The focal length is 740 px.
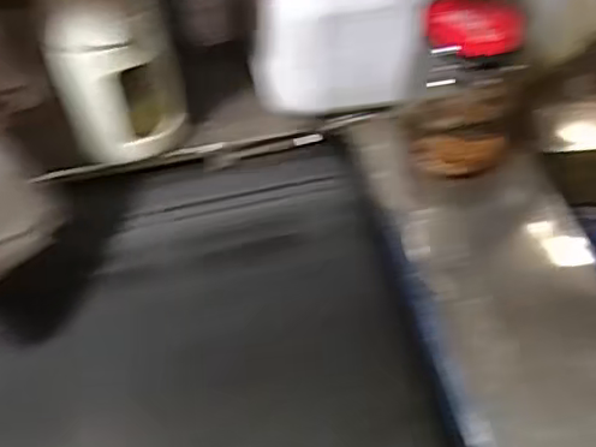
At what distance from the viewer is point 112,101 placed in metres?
0.545

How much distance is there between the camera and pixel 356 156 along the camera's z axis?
0.599 metres

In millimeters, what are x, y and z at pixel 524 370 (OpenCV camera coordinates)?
(146, 95, 466)

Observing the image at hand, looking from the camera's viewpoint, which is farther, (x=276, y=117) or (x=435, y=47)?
(x=276, y=117)

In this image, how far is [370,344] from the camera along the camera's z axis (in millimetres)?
481

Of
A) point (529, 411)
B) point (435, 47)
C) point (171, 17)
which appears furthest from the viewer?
point (171, 17)

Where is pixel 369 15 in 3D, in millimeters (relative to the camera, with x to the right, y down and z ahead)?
(49, -144, 506)

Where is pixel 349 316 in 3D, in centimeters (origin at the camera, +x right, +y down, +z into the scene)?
(3.4, 6.2, 48.9)

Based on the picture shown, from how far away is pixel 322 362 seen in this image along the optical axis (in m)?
0.487

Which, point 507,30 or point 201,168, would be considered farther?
point 201,168

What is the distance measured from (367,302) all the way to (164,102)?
0.234m

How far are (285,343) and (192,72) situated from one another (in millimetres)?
300

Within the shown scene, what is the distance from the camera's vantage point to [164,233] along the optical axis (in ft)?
1.915

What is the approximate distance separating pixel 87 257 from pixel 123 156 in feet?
0.265

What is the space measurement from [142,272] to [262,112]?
0.531 feet

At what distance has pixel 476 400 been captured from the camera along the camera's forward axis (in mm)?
455

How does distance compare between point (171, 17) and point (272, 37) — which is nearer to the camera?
point (272, 37)

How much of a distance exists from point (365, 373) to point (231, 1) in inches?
14.25

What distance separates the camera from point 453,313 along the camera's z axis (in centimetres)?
49.0

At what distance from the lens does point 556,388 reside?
1.503ft

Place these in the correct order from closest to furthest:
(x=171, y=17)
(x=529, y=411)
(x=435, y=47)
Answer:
(x=529, y=411), (x=435, y=47), (x=171, y=17)

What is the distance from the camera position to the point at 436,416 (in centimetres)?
46.6

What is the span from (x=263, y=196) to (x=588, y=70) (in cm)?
30.1
